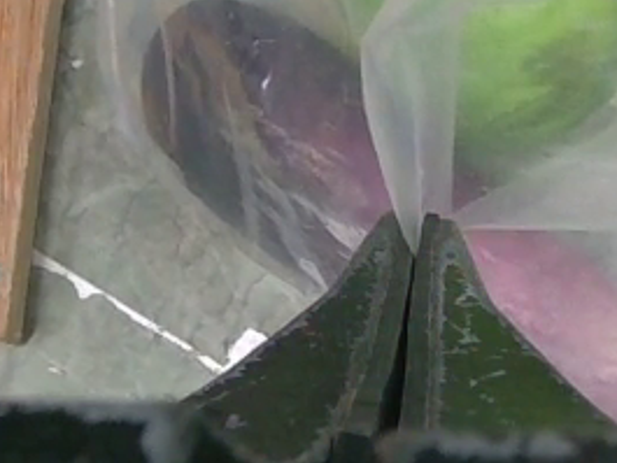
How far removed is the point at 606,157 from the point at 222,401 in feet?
0.566

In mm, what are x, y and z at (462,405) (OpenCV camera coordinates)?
(12, 14, 81)

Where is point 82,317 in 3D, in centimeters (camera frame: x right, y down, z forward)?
(-5.0, 1.9, 24.4)

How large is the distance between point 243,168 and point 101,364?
5.4 centimetres

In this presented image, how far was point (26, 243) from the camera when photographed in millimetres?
239

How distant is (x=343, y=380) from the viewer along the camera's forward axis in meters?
0.088

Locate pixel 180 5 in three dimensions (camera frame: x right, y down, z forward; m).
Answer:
(-0.031, -0.056, 0.254)

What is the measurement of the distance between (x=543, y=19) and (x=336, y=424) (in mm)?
154

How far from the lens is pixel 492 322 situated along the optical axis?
3.94 inches

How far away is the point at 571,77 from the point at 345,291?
128 millimetres

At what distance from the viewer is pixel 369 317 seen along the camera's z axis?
10.2 cm

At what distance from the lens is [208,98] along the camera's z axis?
0.813 ft

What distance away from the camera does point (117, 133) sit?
0.827 ft

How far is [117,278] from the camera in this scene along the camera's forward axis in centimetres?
24.6

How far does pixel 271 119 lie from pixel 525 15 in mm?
66

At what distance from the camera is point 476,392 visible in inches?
3.27

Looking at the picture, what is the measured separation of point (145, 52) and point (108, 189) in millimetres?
35

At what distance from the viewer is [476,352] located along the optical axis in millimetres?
93
